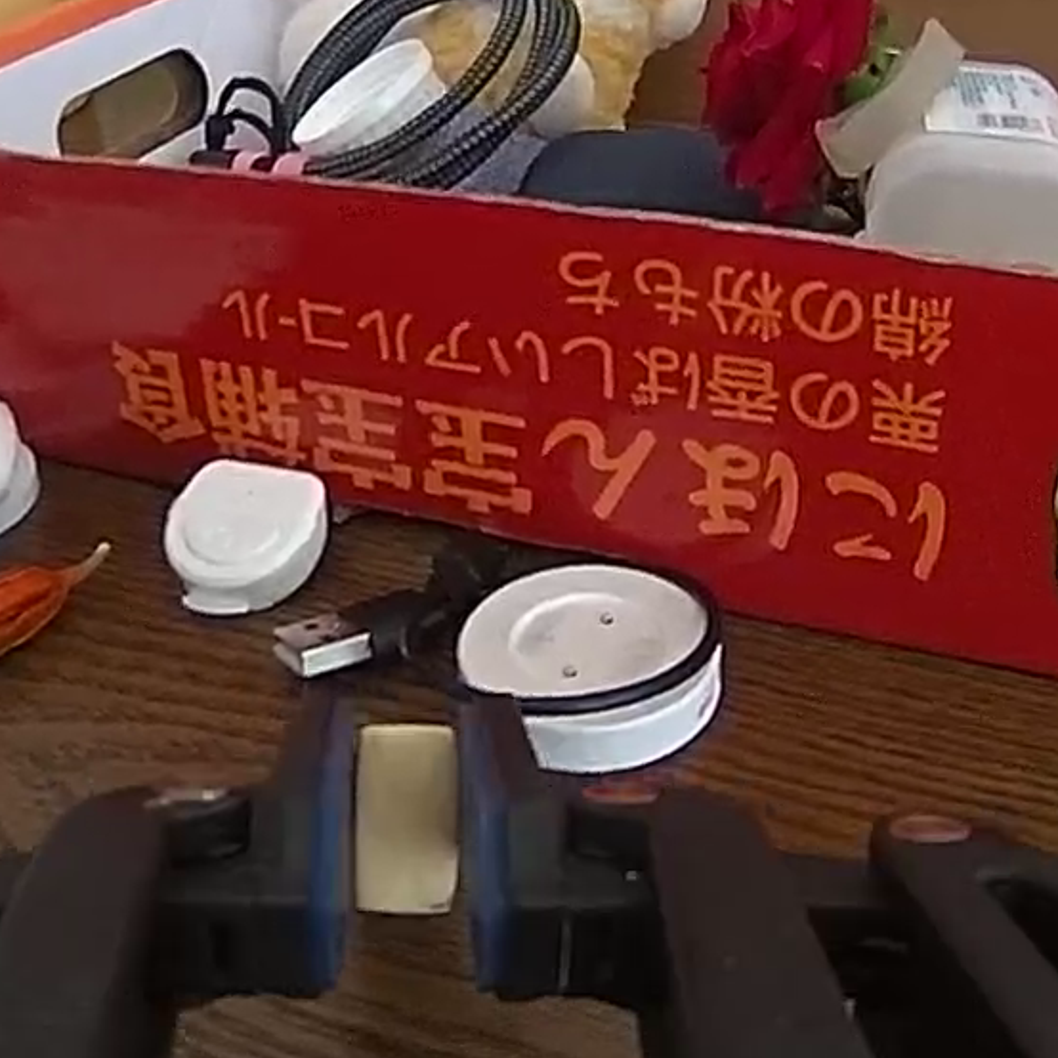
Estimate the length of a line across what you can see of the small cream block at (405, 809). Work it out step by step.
Physical span ≈ 1.6 cm
Edge pixels: (405, 724), (405, 915)
Span in the image = 915 − 724 = 191 px
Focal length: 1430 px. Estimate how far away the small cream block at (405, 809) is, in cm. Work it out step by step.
Distance = focal length × physical span / span in the image = 1430 × 1.6 / 191 = 12.0 cm
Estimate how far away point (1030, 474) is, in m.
0.19
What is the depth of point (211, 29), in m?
0.41
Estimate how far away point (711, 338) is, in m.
0.20
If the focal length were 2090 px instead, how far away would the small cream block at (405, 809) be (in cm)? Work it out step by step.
Distance = focal length × physical span / span in the image = 2090 × 1.6 / 191 = 17.5 cm
